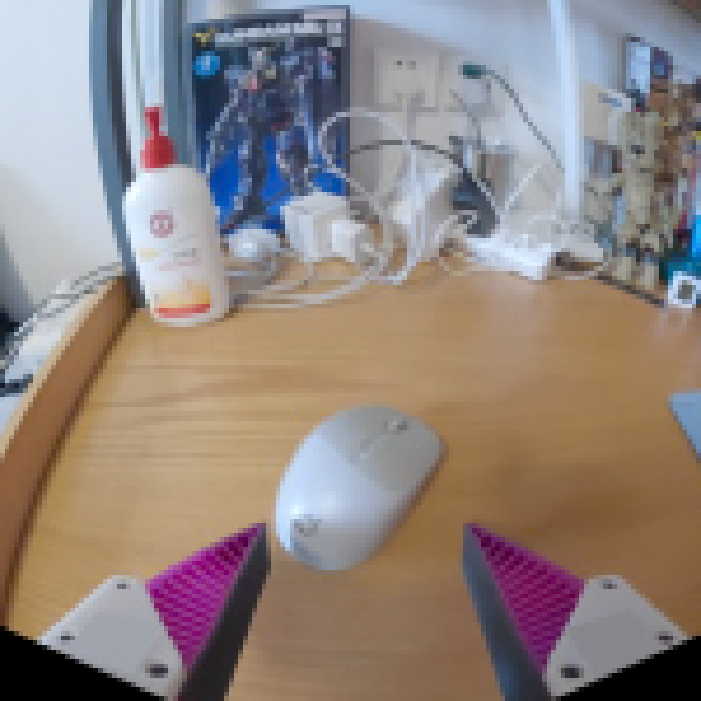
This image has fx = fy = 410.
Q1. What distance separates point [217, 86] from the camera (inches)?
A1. 15.0 in.

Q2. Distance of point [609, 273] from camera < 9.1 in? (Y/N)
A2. N.

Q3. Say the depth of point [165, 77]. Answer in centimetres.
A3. 38.3 cm.

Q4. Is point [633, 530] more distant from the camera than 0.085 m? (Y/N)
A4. Y.

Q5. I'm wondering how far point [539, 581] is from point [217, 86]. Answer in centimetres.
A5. 51.6 cm.

